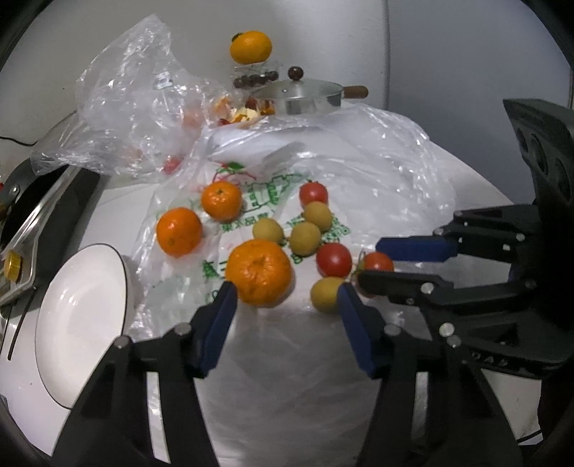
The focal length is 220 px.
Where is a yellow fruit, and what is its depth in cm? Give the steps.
Location: (323, 292)
Endpoints: (320, 311), (330, 277)
Size in the image = √((330 - 320)² + (311 - 277)²) = 35 px
Real size ≈ 2.3 cm
Distance from the camera = focal length · real size / size in the image = 220 · 2.3 / 35 = 14.5 cm
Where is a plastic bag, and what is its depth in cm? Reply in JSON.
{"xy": [287, 396], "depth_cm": 10.7}
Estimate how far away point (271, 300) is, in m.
0.136
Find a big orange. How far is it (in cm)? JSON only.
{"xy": [178, 229], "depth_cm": 16.5}
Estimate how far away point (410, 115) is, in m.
0.458
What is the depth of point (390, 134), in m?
0.190
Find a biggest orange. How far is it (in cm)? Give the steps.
Location: (258, 266)
Endpoints: (240, 244), (278, 299)
Size in the image = √((278 - 240)² + (299 - 244)²) = 67 px
Real size ≈ 4.3 cm
Distance from the camera = focal length · real size / size in the image = 220 · 4.3 / 67 = 14.1 cm
